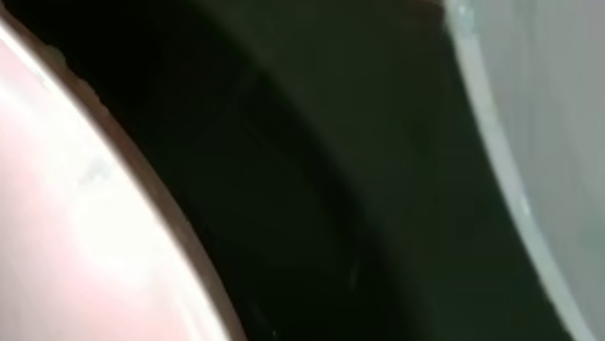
Query: Give the depth of the spot at pixel column 253, row 134 relative to the camera.
[A] 8.6 cm
[B] 19.4 cm
[C] 29.1 cm
[D] 12.9 cm
Result: A
Query: Give the depth of the spot at pixel column 181, row 150 relative to the camera.
[A] 8.9 cm
[B] 6.0 cm
[C] 13.1 cm
[D] 4.1 cm
Result: A
Query: Give the depth of the spot at pixel column 179, row 55 relative to the camera.
[A] 67.0 cm
[B] 33.9 cm
[C] 8.6 cm
[D] 17.1 cm
Result: C
Query: Give the depth of the spot at pixel column 118, row 281 relative to the camera.
[A] 9.2 cm
[B] 4.4 cm
[C] 2.1 cm
[D] 1.0 cm
Result: A
Query: Give the depth of the spot at pixel column 197, row 175 relative to the camera.
[A] 34.3 cm
[B] 67.4 cm
[C] 8.9 cm
[D] 17.5 cm
Result: C
Query: Give the depth of the spot at pixel column 39, row 328 relative to the camera.
[A] 9.8 cm
[B] 15.4 cm
Result: A
Query: Distance from the spot at pixel column 179, row 55 to the spot at pixel column 253, row 134? (in centimetres)
Result: 1.3 cm
Query: Range to the spot at pixel column 371, row 213?
[A] 8.4 cm
[B] 12.3 cm
Result: A
